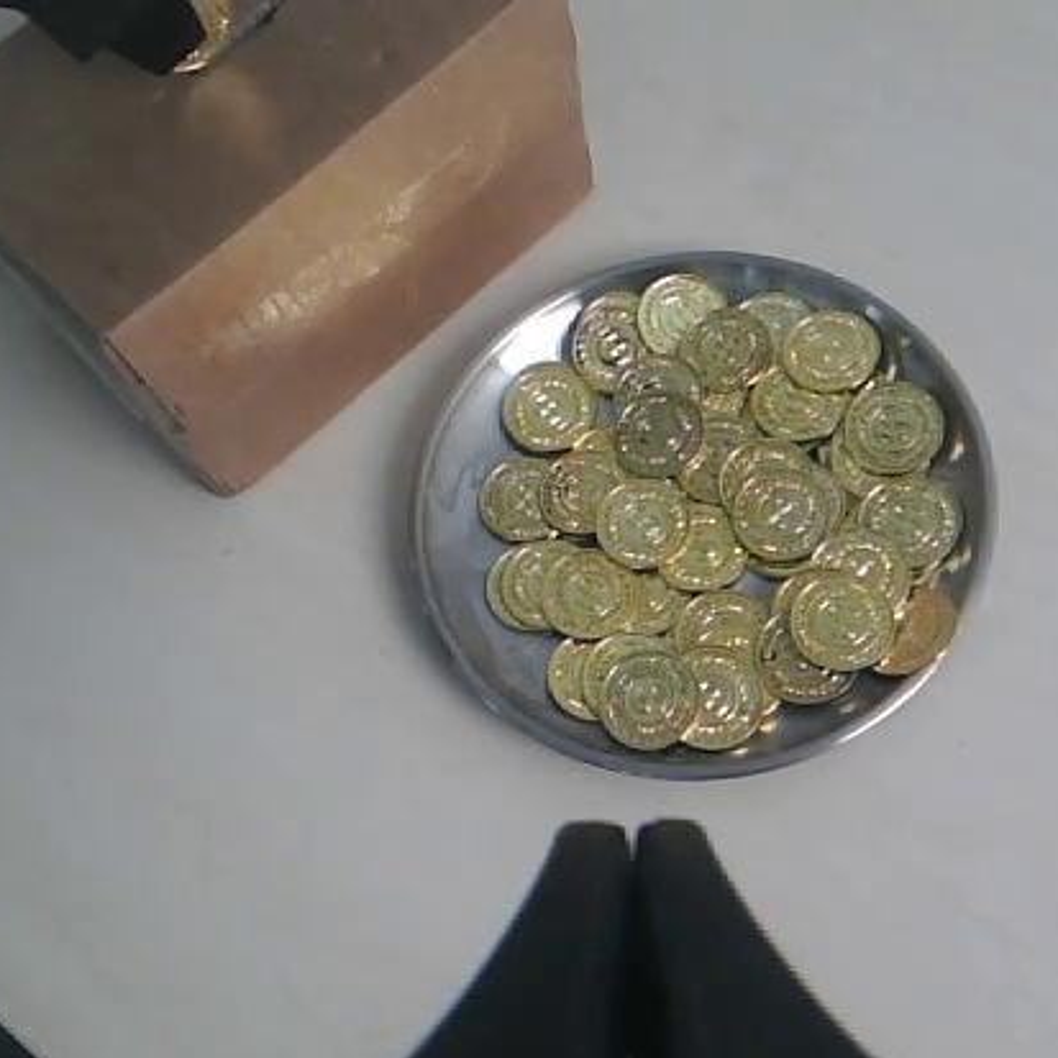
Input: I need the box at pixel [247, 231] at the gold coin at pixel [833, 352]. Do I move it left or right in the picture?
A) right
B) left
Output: A
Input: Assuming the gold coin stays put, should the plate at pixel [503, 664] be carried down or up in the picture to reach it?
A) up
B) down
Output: A
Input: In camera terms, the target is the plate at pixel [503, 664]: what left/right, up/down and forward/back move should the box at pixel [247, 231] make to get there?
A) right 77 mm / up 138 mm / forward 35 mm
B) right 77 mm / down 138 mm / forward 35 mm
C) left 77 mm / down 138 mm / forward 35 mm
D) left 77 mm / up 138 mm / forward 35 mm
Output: B
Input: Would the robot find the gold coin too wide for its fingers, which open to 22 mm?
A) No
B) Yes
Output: B
